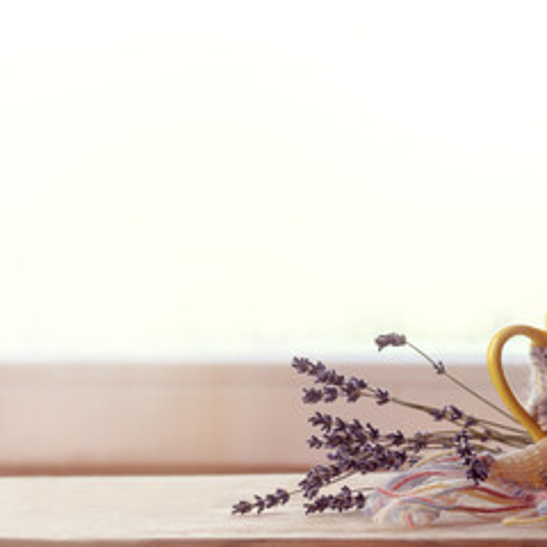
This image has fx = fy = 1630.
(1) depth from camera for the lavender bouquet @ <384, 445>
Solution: 34.9 inches
